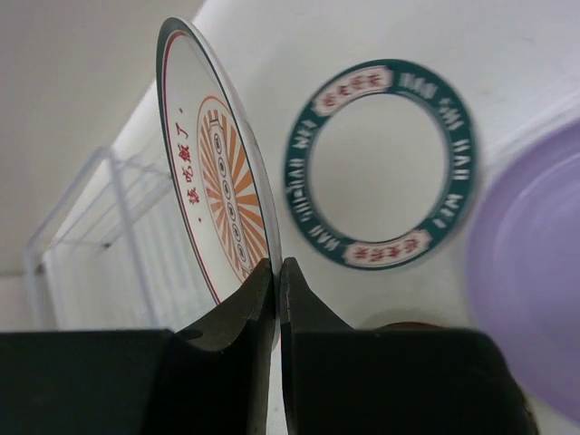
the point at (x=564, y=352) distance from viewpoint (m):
0.236
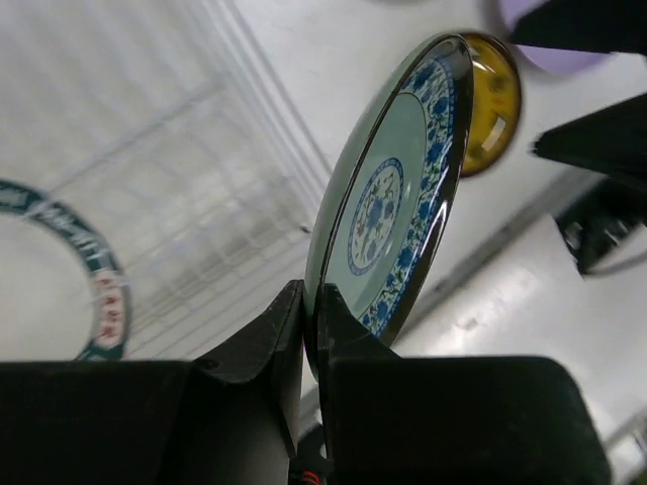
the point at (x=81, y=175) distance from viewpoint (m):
0.356
